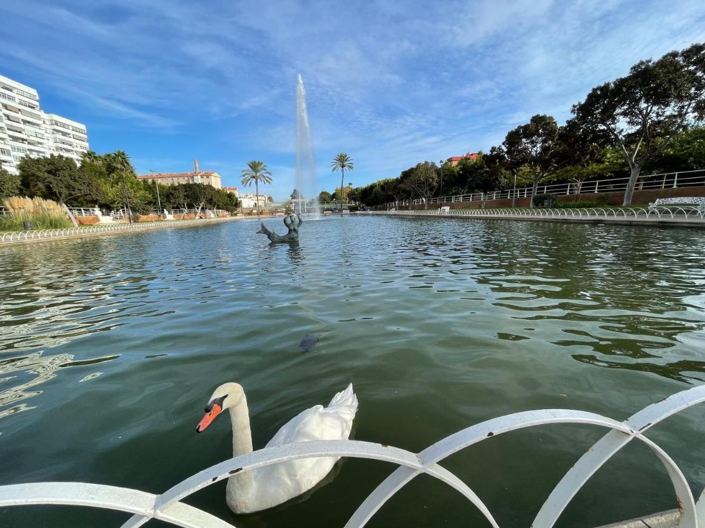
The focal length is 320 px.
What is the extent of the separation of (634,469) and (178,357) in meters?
5.24

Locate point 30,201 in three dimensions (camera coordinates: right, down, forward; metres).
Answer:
(-28.85, -5.55, 28.74)

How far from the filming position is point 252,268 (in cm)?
1151

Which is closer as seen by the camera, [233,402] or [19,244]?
[233,402]

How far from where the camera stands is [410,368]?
425 cm

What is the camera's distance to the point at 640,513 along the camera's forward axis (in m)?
2.23

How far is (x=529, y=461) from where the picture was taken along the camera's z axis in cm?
274

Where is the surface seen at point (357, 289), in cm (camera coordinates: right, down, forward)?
(12, 64, 809)

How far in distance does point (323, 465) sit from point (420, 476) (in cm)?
89

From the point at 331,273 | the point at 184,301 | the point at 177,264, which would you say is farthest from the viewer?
the point at 177,264

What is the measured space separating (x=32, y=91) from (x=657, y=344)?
118 metres

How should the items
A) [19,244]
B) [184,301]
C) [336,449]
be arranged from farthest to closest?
[19,244] → [184,301] → [336,449]

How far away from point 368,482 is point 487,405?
62.6 inches

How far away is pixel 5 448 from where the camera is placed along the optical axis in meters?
2.97

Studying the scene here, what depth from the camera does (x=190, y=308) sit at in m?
6.93

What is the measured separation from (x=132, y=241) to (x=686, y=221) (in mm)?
34372

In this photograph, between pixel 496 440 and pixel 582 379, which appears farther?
pixel 582 379

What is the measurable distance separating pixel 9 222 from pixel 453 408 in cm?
3739

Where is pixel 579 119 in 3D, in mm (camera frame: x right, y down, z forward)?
(19361, -12306, 28036)

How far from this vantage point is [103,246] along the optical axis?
65.7ft

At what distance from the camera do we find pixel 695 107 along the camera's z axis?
2240 centimetres

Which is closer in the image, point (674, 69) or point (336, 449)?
point (336, 449)

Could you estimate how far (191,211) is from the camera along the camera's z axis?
76219 millimetres
